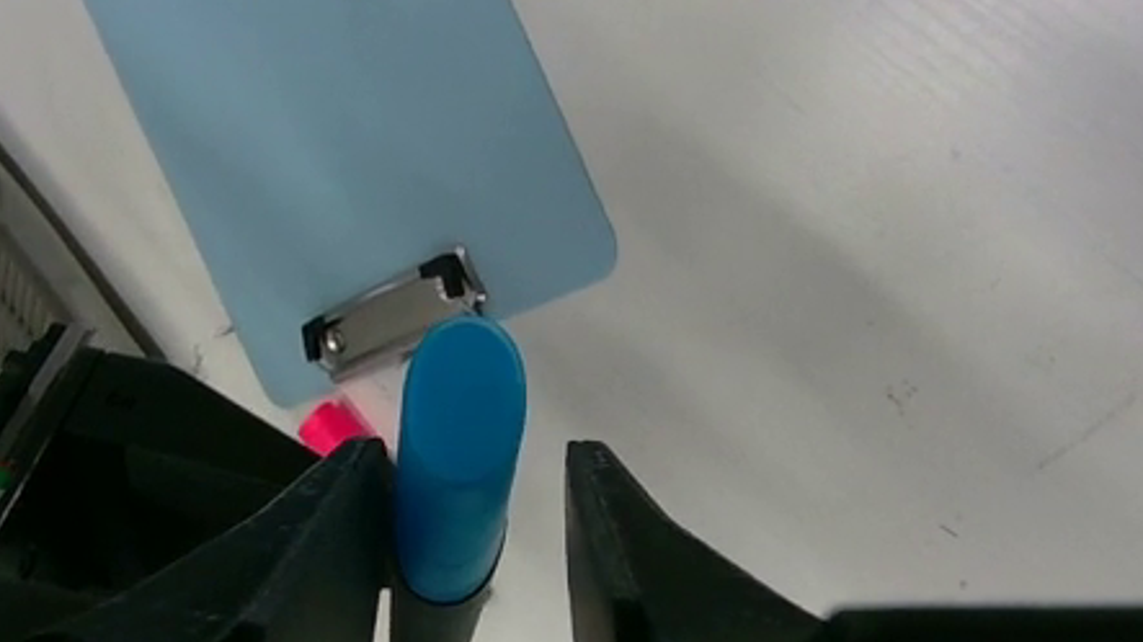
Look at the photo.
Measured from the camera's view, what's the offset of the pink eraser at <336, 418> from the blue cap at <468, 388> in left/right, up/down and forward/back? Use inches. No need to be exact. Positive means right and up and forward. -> (-3, -1, +12)
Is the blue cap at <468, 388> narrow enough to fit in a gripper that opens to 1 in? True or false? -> True.
